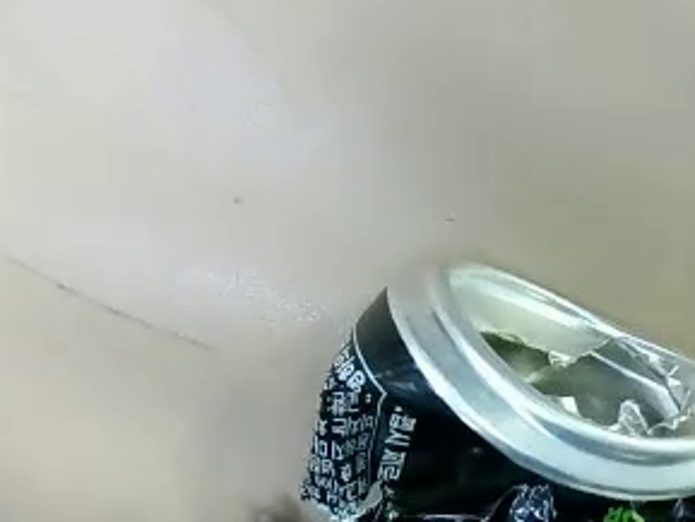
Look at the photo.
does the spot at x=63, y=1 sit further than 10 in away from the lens no
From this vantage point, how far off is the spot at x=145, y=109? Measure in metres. 0.147 m.
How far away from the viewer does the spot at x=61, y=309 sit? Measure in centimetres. About 15.3 cm.
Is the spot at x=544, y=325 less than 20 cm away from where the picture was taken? yes
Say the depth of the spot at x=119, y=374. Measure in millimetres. It's 154 mm away.
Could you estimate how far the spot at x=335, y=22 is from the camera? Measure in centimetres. It's roughly 14.3 cm from the lens.
